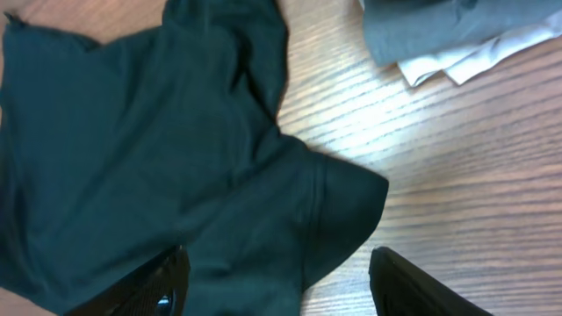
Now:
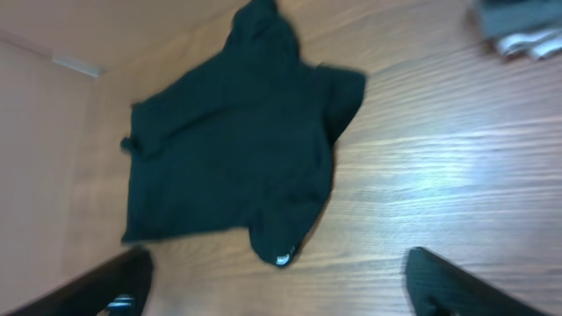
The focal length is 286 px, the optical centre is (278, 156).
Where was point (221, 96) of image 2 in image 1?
[49, 154]
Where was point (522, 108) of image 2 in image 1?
[442, 160]
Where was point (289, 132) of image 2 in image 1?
[144, 211]
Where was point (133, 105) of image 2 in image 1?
out of view
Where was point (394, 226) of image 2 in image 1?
out of view
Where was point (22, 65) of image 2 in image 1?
out of view
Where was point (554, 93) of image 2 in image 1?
[482, 136]
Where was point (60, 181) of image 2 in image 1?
out of view
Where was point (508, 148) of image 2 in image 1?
[432, 223]
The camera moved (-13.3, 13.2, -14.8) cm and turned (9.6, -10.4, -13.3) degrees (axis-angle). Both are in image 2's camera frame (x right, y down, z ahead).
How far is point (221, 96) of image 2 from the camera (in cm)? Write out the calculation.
Same point in image 1: (49, 154)
Lens distortion: small
Without the rotation = (49, 154) rotated by (-9.6, 10.4, 13.3) degrees = (125, 158)
Shift in x = 125 - 221 = -96 px
Pixels from centre = 125 - 278 = -153 px
Depth = (focal length · move right - pixels from centre · move ahead) / shift = (286 · (-13.3) - (-153) · (-14.8)) / (-96) = (-3803.8 - 2264.4) / (-96) = -6068.2 / (-96) = 63.2 cm
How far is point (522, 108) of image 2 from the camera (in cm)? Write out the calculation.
Same point in image 1: (442, 160)
Lens distortion: small
Without the rotation = (442, 160) rotated by (-9.6, 10.4, 13.3) degrees = (514, 263)
Shift in y = 263 - 108 = 155 px
Pixels from centre = 263 - 156 = 107 px
Depth = (focal length · move down - pixels from centre · move ahead) / shift = (286 · 13.2 - 107 · (-14.8)) / 155 = (3775.2 - (-1583.6)) / 155 = 5358.8 / 155 = 34.6 cm
